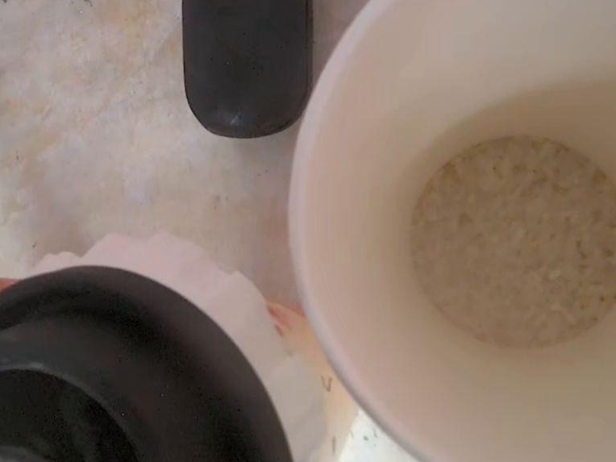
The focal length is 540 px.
Depth estimate for the point at (282,63), please. Tell me briefly.
Close to 257 mm.
Depth estimate for the point at (79,360), please. Tell me briefly.
Close to 87 mm.
Depth estimate for the point at (28,36), please. Tell me briefly.
Close to 328 mm.
